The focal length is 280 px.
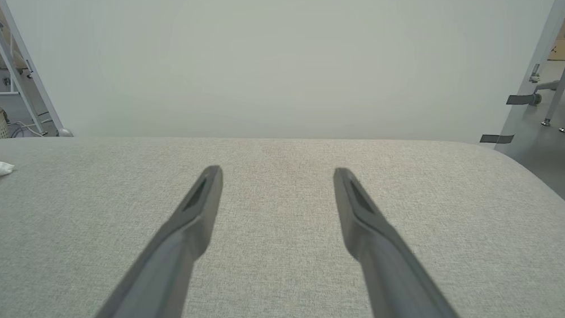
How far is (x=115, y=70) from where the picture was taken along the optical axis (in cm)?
66.9

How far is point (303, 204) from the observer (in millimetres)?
332

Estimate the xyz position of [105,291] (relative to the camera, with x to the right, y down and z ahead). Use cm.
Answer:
(-15.8, 11.8, 23.9)

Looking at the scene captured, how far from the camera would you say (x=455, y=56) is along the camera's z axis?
0.544 meters

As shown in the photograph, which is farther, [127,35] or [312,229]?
[127,35]

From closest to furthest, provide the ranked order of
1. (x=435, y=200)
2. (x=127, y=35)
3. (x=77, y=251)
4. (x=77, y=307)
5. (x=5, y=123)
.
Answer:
(x=77, y=307), (x=77, y=251), (x=435, y=200), (x=127, y=35), (x=5, y=123)

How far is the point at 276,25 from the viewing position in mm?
558

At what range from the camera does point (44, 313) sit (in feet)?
0.730

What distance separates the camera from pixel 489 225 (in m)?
0.309

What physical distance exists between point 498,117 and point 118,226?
727 mm

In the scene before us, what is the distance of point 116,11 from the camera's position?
1.914 feet

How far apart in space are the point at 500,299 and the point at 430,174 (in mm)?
181

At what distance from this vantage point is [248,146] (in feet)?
1.521

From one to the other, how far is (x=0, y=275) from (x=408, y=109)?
0.701 meters

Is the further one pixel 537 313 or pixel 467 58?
pixel 467 58

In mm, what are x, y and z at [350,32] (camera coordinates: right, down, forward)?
(135, -250, 545)

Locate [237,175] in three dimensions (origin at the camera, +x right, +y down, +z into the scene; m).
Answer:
(-0.062, 0.024, 0.379)

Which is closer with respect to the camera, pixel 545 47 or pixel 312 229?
pixel 312 229

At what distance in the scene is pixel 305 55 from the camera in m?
0.584

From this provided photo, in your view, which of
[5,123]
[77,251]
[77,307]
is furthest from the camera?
[5,123]

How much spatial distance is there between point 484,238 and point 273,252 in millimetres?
217

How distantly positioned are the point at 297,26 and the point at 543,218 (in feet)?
1.600

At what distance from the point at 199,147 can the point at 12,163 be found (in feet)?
0.997
